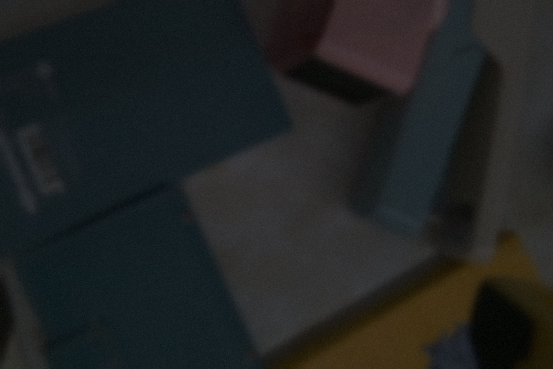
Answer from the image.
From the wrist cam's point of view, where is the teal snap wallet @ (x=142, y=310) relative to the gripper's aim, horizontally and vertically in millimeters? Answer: Left by 44mm, down by 109mm.
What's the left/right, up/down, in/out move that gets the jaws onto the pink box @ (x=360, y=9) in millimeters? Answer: Right by 54mm, up by 15mm, forward by 156mm.
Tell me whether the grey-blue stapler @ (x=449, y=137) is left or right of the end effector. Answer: Right.
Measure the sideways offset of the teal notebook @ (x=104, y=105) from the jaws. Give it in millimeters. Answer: Left by 63mm.
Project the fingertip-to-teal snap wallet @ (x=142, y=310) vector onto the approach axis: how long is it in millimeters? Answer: 97mm.
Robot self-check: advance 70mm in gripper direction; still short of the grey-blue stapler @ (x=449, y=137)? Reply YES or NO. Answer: YES.
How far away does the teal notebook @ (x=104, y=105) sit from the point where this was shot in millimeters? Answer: 234mm.
